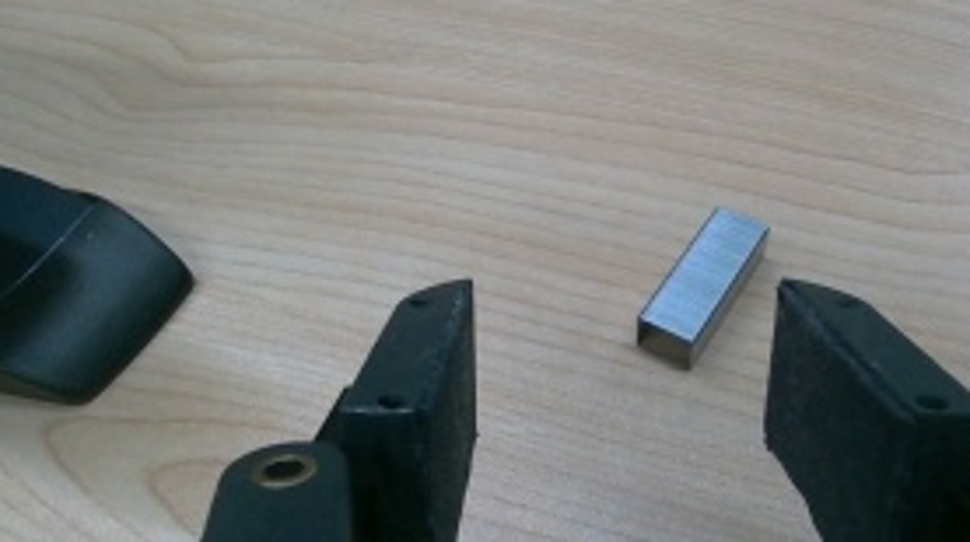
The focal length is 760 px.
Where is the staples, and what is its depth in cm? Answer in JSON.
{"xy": [705, 284], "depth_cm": 15.5}
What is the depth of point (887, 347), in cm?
8.0
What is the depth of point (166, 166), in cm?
20.6
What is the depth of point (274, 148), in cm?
20.7
